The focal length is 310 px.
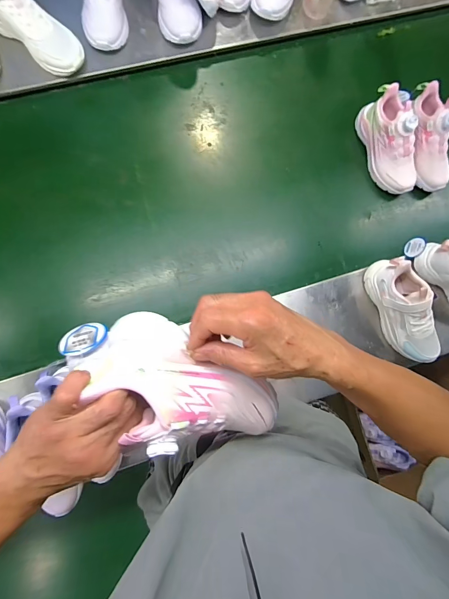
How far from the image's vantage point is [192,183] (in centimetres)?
72.6

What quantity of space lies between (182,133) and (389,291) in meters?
0.572

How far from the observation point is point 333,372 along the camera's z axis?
291 mm

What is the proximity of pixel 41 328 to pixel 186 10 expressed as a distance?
29.40 inches

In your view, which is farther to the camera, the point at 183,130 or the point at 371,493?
the point at 183,130

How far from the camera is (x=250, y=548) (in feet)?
0.819

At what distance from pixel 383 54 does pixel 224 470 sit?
1.012 m

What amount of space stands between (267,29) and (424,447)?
0.894 metres

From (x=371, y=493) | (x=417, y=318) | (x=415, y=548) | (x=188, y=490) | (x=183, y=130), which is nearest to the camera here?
(x=415, y=548)

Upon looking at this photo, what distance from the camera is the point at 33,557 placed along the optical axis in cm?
166.4

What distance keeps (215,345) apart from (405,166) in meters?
0.677

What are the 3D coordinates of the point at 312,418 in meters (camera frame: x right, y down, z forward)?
(0.154, 0.210, 0.546)

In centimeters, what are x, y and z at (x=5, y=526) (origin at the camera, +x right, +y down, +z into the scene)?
(-18.8, 19.5, 26.8)

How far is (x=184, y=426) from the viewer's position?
0.292 meters

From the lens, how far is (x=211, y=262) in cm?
70.8

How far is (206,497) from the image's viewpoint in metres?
0.319

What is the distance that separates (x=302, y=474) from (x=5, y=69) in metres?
0.955

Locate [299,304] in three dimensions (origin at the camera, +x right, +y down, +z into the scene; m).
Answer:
(0.168, 0.012, 0.702)

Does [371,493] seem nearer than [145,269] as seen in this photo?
Yes

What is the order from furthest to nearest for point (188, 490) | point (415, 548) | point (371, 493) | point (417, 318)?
point (417, 318)
point (188, 490)
point (371, 493)
point (415, 548)

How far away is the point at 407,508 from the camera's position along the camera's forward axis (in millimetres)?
270

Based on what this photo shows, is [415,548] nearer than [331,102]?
Yes

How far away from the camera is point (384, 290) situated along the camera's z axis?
64.5cm
